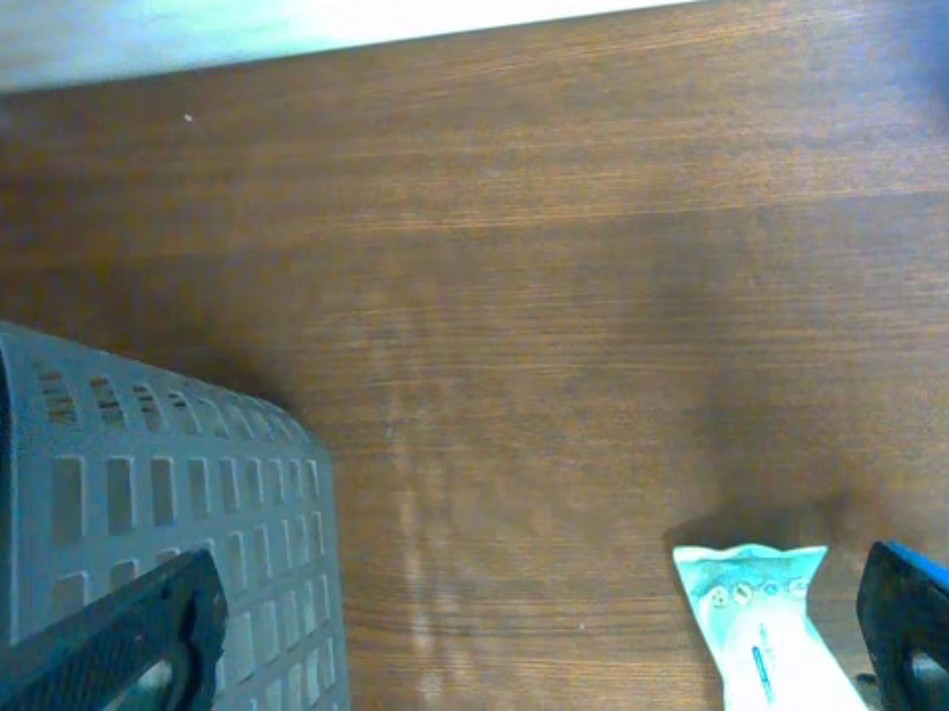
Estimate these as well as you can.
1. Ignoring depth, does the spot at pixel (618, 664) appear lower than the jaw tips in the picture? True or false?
true
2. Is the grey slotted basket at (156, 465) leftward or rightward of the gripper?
left
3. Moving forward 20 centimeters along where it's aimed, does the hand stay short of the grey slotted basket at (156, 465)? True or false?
false
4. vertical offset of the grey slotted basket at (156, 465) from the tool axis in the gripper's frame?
8.1 centimeters down
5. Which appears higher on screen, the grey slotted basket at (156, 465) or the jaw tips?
the grey slotted basket at (156, 465)
